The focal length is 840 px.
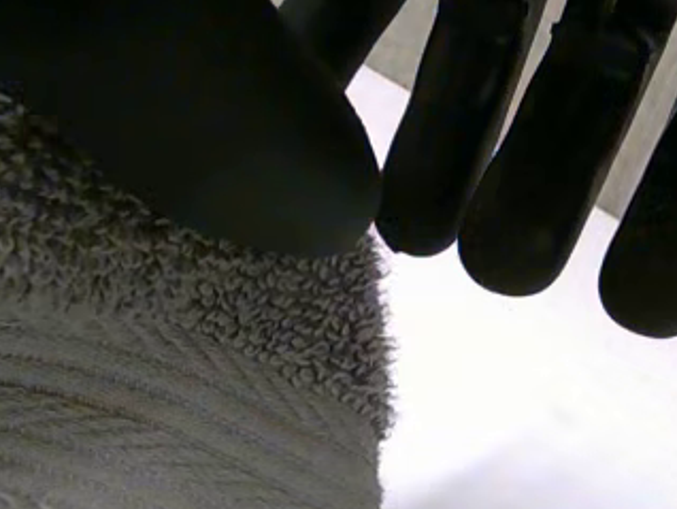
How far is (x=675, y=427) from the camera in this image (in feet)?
1.306

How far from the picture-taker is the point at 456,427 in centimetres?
35.7

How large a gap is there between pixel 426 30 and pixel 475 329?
370 millimetres

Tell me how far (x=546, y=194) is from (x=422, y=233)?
0.98 inches

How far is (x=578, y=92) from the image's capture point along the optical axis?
12.9cm

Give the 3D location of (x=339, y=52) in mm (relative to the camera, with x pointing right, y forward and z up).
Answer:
(0, 151, 35)

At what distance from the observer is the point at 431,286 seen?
46.3cm

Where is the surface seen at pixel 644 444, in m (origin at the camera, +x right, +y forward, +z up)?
(0.143, 0.380, -0.089)

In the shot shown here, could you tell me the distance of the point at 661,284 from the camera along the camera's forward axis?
0.116 metres

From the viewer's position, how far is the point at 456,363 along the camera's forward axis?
400 mm

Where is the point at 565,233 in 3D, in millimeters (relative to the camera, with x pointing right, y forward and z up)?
(35, 130, 3)

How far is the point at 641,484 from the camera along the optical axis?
35.1 centimetres

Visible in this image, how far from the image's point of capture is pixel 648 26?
0.129 meters

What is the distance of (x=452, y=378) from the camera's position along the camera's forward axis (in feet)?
1.272
